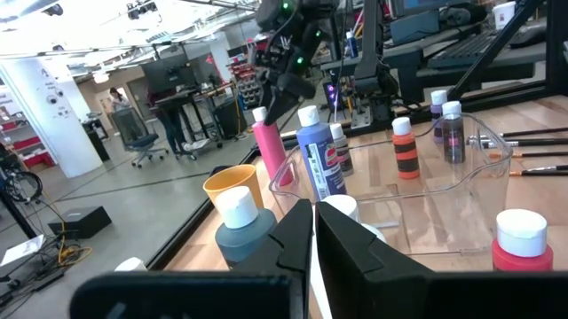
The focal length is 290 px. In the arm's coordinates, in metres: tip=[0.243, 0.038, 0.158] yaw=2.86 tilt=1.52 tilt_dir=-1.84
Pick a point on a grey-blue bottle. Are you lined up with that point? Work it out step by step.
Grey-blue bottle: at (245, 231)
Spot straight below the gripper: below the image
Gap right in the image ~ -0.064 m
Gap up in the image ~ 0.092 m
Image right, in the arm's axes = (cos(yaw), sin(yaw)) = (cos(2.86), sin(2.86)) = (-0.961, 0.278)
Image up, in the arm's axes = (-sin(yaw), cos(yaw)) = (-0.278, -0.961)
Move = gap right * image right + gap up * image up = -0.064 * (-0.961, 0.278) + 0.092 * (-0.278, -0.961) = (0.036, -0.106) m
New position = tip + move = (0.243, 0.038) + (0.036, -0.106) = (0.279, -0.068) m
Length of the move = sqrt(0.036**2 + (-0.106)**2) = 0.112 m
Lined up (within 0.02 m)? 0.112 >= 0.02, so no
